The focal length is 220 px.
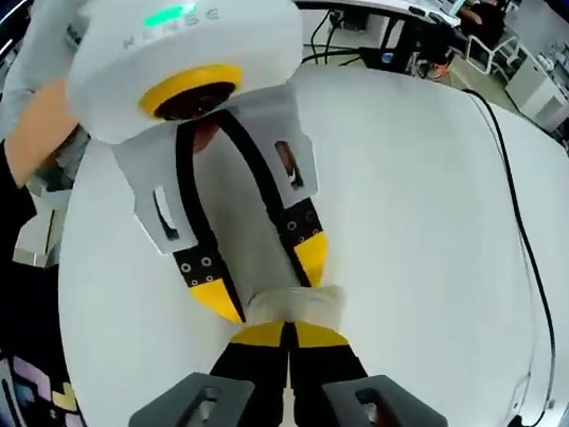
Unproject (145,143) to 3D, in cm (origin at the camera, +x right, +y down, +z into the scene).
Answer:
(-6.2, -3.2, 8.3)

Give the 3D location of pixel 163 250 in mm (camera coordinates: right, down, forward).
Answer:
(-63, 19, 104)

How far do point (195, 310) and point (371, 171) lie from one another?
0.594 feet

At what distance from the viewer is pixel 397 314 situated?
0.461 ft

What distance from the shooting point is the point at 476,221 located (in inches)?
6.34

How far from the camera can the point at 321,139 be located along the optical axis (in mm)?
190

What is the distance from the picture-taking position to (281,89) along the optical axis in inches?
3.71

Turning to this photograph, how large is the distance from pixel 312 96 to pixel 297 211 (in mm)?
150

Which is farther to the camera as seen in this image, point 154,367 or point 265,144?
point 154,367

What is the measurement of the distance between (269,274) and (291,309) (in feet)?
0.12

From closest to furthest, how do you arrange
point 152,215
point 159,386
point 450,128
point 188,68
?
point 188,68 → point 152,215 → point 159,386 → point 450,128

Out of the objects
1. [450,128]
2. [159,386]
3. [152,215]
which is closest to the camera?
[152,215]

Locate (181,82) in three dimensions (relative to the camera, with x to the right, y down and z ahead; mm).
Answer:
(-22, -29, 39)

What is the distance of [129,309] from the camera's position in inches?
5.72

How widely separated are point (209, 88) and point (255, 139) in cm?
5.8

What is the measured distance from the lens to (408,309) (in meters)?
0.14

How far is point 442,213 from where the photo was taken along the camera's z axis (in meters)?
0.17

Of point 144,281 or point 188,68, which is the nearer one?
point 188,68

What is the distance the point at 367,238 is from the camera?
16.0cm

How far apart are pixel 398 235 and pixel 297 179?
0.10 meters

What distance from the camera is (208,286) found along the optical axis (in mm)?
116

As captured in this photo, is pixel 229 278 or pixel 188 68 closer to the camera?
pixel 188 68

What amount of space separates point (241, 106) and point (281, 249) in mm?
102
